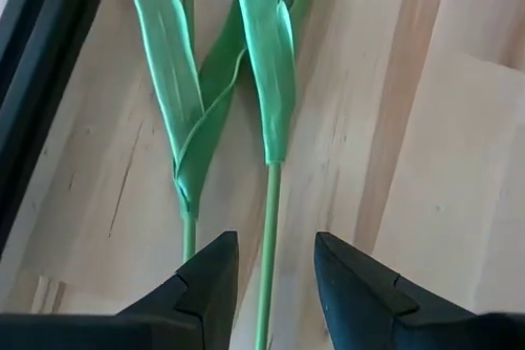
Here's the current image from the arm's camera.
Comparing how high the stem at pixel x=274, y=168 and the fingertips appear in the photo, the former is higher.
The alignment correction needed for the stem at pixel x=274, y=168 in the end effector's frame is 0.002 m to the left and 0.022 m up.
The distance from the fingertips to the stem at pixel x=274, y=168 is 0.028 m.
